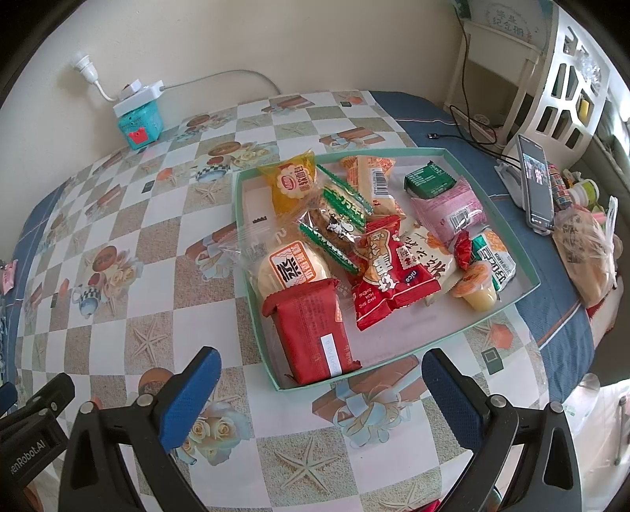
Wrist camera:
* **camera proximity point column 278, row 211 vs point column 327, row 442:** point column 327, row 442
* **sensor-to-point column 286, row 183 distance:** 0.211 m
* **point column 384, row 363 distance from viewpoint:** 0.159 m
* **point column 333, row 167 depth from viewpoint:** 0.278 m
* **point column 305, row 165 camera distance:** 0.222 m
